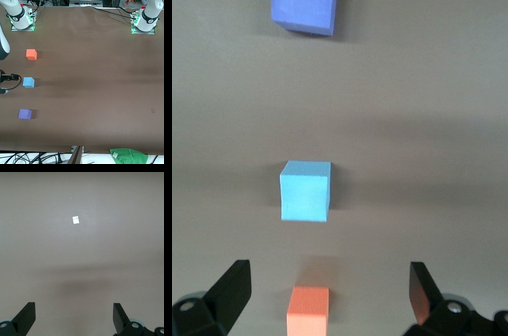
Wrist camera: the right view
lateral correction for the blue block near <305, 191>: left
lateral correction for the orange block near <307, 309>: left
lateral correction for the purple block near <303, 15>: left
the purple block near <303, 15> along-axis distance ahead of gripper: 13.1 cm
